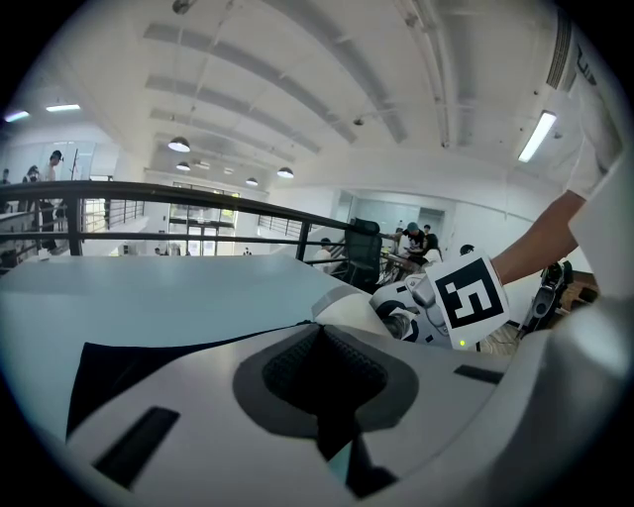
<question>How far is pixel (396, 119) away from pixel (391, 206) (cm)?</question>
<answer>317.5 centimeters</answer>
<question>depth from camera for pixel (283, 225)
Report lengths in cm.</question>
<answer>662.4 centimeters</answer>
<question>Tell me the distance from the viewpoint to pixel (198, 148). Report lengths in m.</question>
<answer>4.061 meters</answer>
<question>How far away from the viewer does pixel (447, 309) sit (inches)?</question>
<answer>4.6 inches</answer>
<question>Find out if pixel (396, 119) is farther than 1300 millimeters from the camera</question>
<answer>yep</answer>
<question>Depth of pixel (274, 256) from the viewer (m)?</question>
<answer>0.771 meters</answer>
